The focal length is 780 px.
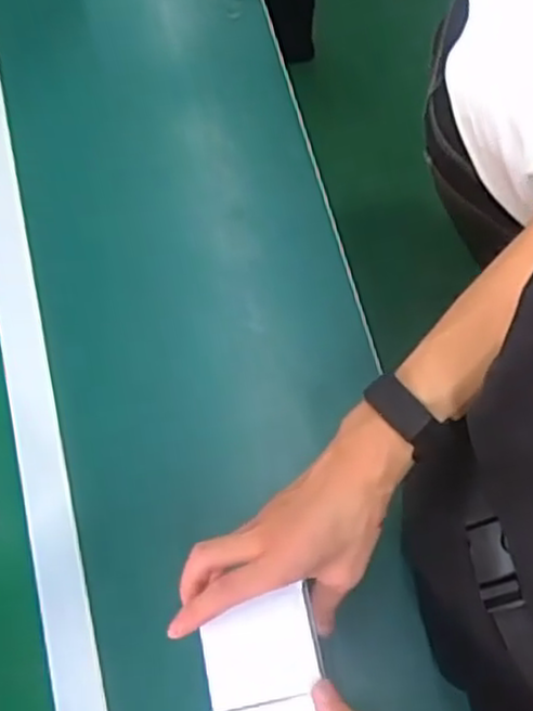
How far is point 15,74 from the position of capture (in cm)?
97.4

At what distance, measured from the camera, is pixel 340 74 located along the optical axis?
76.11 inches

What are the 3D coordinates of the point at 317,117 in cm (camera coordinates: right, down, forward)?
(12.5, -56.2, 191.4)

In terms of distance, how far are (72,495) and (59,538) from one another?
0.04m

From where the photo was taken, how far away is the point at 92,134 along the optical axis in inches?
38.11

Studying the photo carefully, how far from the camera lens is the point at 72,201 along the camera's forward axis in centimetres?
98.2

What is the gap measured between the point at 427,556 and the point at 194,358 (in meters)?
0.31

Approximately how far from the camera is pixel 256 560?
0.48 metres

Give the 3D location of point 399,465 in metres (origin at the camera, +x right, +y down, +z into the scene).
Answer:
(0.081, 0.068, 0.472)

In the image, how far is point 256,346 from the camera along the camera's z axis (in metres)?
0.75

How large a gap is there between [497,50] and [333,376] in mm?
320

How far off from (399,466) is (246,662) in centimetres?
15.7

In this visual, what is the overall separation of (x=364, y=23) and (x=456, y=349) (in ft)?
5.49

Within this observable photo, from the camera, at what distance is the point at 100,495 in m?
0.73

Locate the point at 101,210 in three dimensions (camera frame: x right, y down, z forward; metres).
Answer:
(-0.200, -0.173, 0.975)

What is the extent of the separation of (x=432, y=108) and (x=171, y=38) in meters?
0.35

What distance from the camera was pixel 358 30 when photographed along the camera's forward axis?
1.93 metres

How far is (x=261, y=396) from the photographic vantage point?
0.75m
